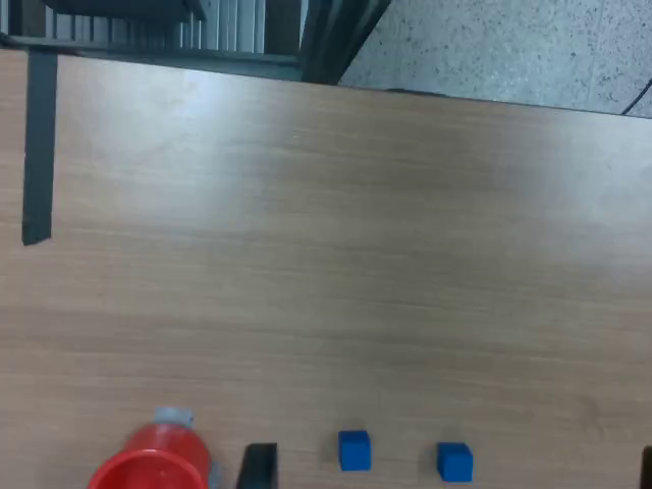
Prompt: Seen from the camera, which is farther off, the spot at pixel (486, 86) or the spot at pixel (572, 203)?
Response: The spot at pixel (486, 86).

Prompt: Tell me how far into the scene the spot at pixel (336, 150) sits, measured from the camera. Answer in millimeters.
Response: 534 mm.

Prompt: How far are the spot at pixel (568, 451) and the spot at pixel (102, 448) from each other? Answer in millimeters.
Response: 421 mm.

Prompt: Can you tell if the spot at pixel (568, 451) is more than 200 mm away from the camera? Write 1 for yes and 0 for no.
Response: 1

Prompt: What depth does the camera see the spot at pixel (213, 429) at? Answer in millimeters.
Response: 552 mm.

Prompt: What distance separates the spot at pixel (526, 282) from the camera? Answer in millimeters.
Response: 561 mm.

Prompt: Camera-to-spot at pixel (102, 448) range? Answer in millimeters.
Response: 546 mm.

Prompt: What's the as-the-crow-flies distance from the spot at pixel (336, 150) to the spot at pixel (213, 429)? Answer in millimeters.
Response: 268 mm.

